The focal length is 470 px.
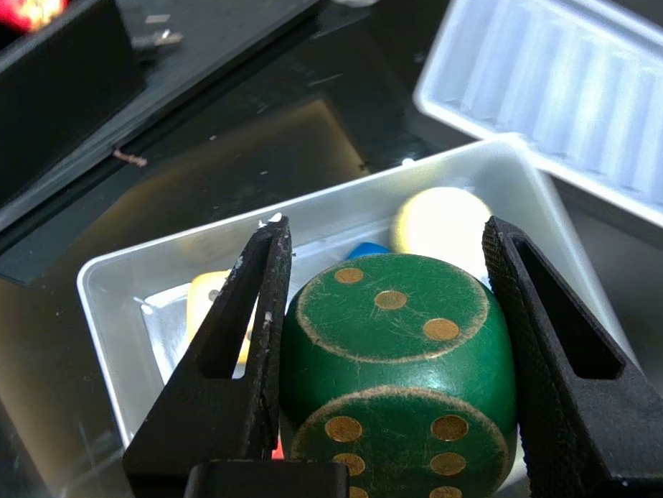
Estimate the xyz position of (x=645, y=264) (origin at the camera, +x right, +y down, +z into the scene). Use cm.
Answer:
(26.5, 1.3, 38.5)

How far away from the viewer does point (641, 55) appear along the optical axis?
434 millimetres

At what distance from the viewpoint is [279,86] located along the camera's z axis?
0.372 m

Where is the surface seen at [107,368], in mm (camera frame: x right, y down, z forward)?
(-114, 61, 242)

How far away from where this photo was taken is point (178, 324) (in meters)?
0.306

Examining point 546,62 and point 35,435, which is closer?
point 35,435

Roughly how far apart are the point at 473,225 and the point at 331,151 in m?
0.126

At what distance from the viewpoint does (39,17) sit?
26.2 cm

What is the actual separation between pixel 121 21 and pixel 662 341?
45.6cm

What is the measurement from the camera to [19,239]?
0.315m

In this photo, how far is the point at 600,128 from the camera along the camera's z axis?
1.345 ft

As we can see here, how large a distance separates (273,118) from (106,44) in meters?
0.120

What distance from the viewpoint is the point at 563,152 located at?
398 mm

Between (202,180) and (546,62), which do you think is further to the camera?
(546,62)

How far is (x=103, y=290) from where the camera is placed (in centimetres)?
26.1

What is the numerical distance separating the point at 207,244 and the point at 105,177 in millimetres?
117
